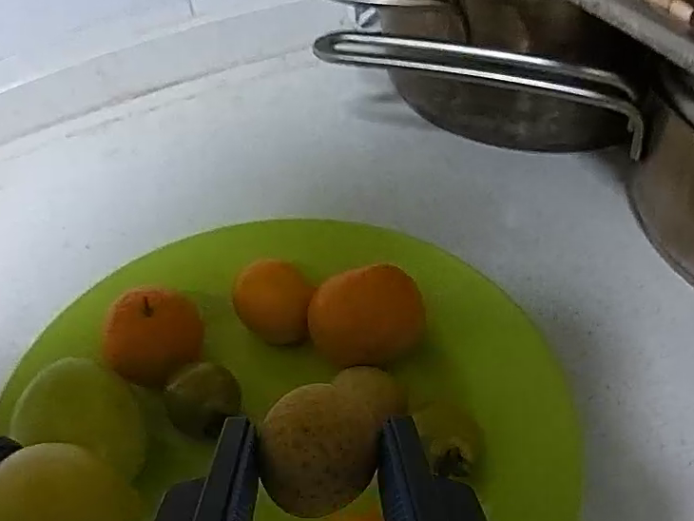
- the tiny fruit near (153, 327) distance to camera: 208 mm
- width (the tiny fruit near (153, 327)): 39 mm
